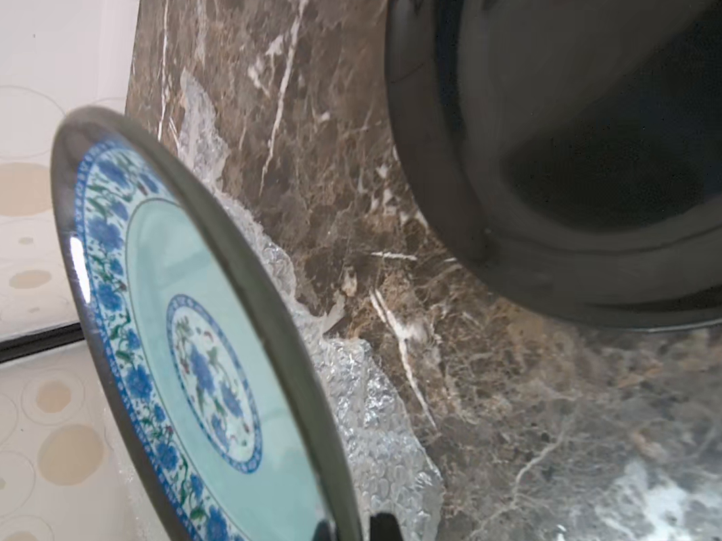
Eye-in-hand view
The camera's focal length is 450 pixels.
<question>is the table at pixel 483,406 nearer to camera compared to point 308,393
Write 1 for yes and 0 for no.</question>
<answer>0</answer>
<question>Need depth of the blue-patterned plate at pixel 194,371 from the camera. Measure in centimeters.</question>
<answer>Roughly 14.4 cm from the viewpoint.</answer>
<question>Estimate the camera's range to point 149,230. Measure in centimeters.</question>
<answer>It's about 13.3 cm away.</answer>
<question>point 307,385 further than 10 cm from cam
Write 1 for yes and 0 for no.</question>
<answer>0</answer>
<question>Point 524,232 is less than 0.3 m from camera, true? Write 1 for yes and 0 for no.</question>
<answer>1</answer>
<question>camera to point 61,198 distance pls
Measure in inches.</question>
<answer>5.6 in.</answer>
